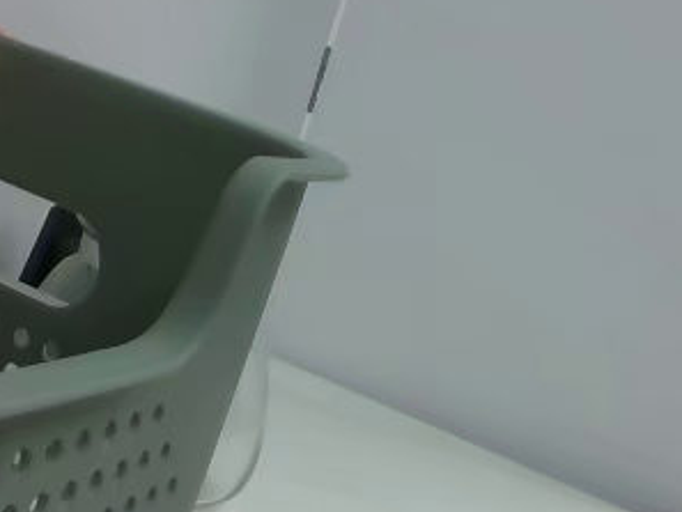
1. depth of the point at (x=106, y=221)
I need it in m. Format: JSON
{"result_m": 0.359}
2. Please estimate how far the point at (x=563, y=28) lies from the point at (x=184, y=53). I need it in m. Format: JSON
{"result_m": 0.234}
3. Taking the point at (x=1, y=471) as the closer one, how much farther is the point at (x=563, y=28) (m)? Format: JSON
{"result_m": 0.624}
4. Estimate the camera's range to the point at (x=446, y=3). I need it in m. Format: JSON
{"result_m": 0.864}
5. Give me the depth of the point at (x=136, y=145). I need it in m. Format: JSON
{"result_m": 0.355}
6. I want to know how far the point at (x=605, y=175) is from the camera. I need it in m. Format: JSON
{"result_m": 0.844}
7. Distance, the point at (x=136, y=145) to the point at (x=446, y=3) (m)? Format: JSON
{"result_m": 0.537}
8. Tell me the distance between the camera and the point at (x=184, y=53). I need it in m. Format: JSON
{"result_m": 0.756}
